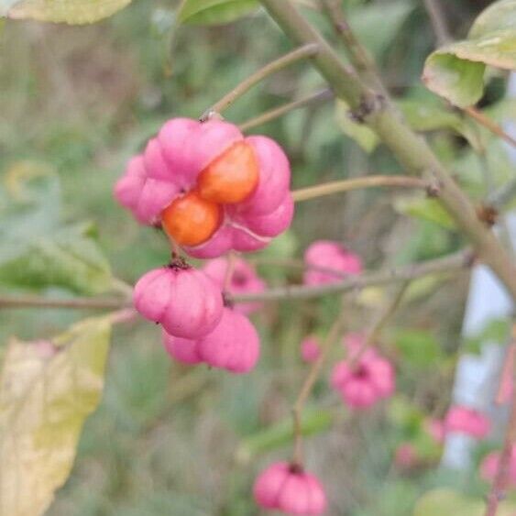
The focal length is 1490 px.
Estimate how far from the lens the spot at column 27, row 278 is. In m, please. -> 0.232 m
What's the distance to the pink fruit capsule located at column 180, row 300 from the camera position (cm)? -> 16.6 cm
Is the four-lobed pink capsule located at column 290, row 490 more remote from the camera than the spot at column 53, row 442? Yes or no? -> yes
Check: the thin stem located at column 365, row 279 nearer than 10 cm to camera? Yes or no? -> no
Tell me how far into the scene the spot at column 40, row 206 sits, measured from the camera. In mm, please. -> 259 mm
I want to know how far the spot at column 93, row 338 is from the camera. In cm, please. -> 21.9 cm
